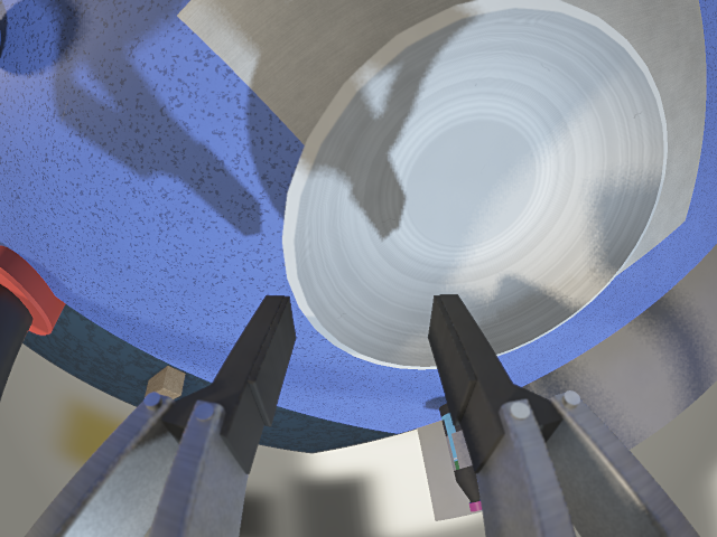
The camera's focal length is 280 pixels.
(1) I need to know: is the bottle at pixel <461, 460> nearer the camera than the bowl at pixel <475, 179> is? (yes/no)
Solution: No.
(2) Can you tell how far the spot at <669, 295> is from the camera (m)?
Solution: 0.322 m.
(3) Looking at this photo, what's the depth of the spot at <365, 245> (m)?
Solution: 0.117 m.
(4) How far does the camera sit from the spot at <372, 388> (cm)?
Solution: 27.0 cm.
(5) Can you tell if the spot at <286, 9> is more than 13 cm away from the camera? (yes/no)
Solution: No.
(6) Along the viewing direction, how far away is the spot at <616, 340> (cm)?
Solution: 37.4 cm.
